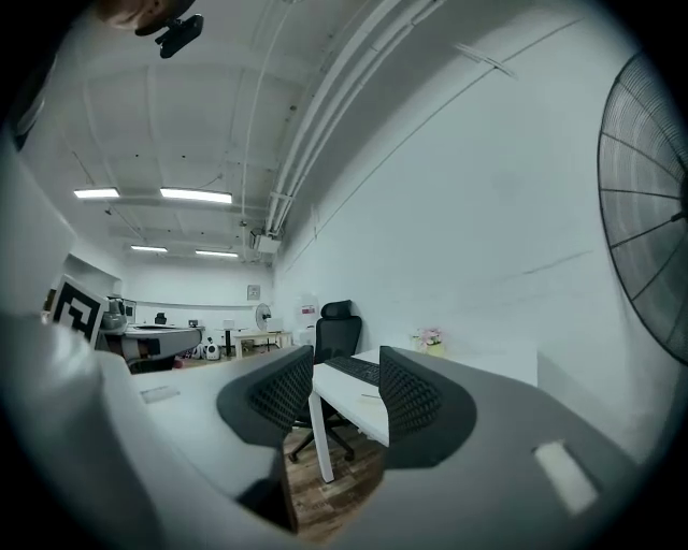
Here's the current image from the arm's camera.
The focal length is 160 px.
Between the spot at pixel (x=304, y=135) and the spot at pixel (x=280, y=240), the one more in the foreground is the spot at pixel (x=304, y=135).
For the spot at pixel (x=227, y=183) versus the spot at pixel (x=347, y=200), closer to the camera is the spot at pixel (x=347, y=200).
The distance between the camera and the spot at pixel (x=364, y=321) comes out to 1.27 m.
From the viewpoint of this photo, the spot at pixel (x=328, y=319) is 1.49 m away.
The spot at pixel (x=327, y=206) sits 2.01 m from the camera.
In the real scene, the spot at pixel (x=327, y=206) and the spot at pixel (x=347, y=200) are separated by 0.50 m, point to point.
